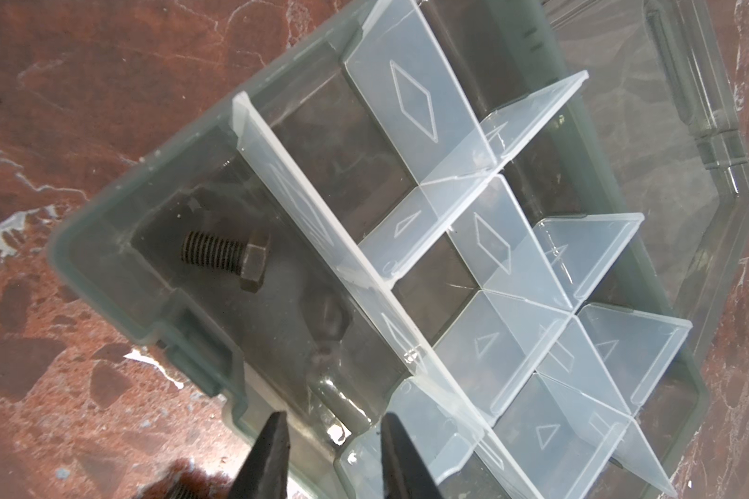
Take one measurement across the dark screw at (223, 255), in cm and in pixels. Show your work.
Physical size ≈ 3.4 cm
Endpoints: (182, 247), (265, 263)
Size in pixels = √((265 - 182)² + (263 - 247)²) = 85 px
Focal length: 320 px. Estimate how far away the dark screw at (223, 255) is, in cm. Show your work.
Distance = focal length · physical size / size in pixels = 320 · 3.4 / 85 = 12.8 cm
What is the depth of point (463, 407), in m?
0.127
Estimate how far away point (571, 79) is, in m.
0.137
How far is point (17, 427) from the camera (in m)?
0.123
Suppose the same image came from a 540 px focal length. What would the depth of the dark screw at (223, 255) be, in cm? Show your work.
Distance = focal length · physical size / size in pixels = 540 · 3.4 / 85 = 21.6 cm
